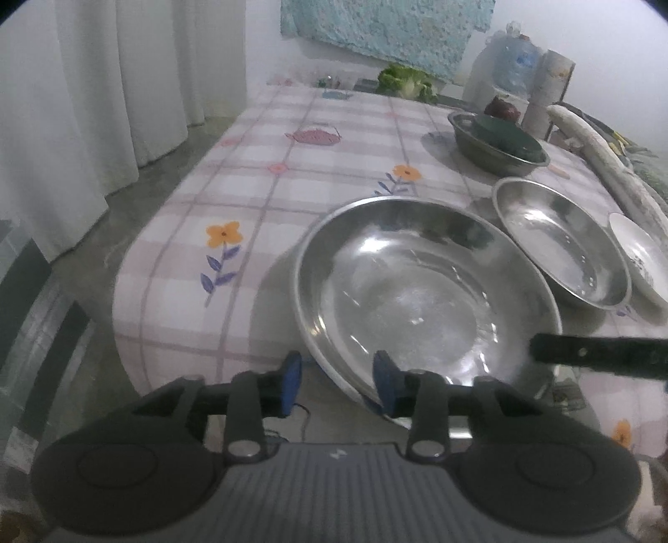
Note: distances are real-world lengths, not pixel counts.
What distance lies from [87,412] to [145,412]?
0.747 m

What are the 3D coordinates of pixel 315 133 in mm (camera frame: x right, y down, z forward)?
(-29, -210, 395)

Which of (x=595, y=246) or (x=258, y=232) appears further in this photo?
(x=595, y=246)

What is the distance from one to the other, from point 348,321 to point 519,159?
0.328 meters

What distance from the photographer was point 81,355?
0.587 m

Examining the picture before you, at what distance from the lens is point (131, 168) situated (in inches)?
41.48

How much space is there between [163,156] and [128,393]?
1157 mm

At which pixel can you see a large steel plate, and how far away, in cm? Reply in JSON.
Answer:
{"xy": [422, 293], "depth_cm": 21.2}

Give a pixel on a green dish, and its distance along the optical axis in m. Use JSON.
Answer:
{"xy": [499, 142], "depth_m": 0.340}

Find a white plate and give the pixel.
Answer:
(639, 255)

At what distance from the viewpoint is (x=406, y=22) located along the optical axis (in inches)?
57.17

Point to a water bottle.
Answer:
(509, 63)

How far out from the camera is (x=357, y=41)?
5.237ft

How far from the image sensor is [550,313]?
179 millimetres

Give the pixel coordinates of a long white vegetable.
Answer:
(601, 155)

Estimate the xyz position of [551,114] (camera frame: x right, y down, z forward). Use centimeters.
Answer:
(71.7, -56.9, 73.7)

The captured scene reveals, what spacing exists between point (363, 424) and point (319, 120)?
0.426 meters

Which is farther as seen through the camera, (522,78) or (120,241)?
(522,78)

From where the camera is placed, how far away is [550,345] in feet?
0.492

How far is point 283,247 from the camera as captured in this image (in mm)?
246

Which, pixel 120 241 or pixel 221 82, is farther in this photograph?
pixel 221 82

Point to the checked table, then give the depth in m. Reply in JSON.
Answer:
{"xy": [292, 167], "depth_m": 0.330}

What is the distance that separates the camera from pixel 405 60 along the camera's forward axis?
1.666 meters
